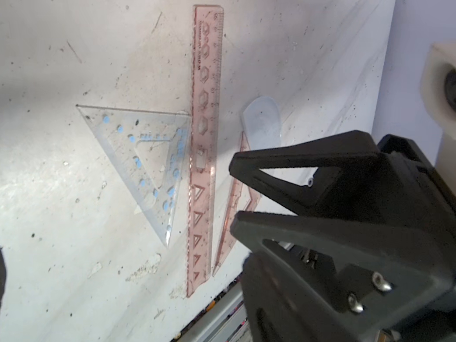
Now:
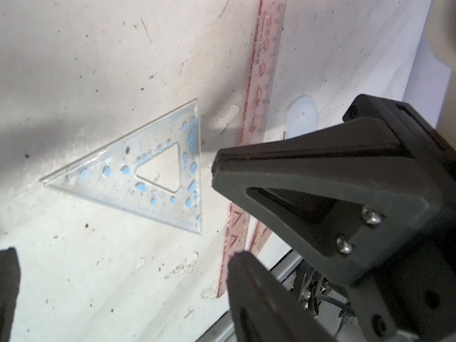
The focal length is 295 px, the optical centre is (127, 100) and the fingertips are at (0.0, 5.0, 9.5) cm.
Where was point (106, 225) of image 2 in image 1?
[55, 234]
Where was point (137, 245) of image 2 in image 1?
[91, 250]
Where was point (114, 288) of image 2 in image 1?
[70, 292]
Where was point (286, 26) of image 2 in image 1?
[228, 33]
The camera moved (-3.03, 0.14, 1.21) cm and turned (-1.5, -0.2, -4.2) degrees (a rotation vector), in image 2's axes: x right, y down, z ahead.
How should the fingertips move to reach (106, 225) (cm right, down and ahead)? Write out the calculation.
Same point in image 1: (55, 234)
Lens distortion: small
Without the rotation = (55, 234) rotated by (1.5, 0.2, 4.2) degrees = (48, 219)
Parallax in x = 48 - 106 = -58 px
Pixels from centre = 48 - 127 = -79 px
Depth = (focal length * move right - pixels from centre * move ahead) / parallax = (295 * (-3.03) - (-79) * 1.21) / (-58) = (-893.85 - (-95.59)) / (-58) = -798.26 / (-58) = 13.8 cm
Right of the camera ≈ -1.0 cm
Down from the camera ≈ 5.5 cm
From the fingertips = (right, down, depth) - fingertips = (-1.0, 5.5, 13.8) - (0.0, 5.0, 9.5) = (-1.0, 0.5, 4.3) cm
Would the fingertips close on that exact spot? no
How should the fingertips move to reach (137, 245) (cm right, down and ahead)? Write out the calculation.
Same point in image 1: (91, 250)
Lens distortion: small
Without the rotation = (91, 250) rotated by (1.5, 0.2, 4.2) degrees = (82, 237)
Parallax in x = 82 - 137 = -55 px
Pixels from centre = 82 - 127 = -45 px
Depth = (focal length * move right - pixels from centre * move ahead) / parallax = (295 * (-3.03) - (-45) * 1.21) / (-55) = (-893.85 - (-54.45)) / (-55) = -839.4 / (-55) = 15.3 cm
Right of the camera ≈ 0.5 cm
Down from the camera ≈ 7.0 cm
From the fingertips = (right, down, depth) - fingertips = (0.5, 7.0, 15.3) - (0.0, 5.0, 9.5) = (0.5, 2.0, 5.8) cm
Would the fingertips close on that exact spot? no
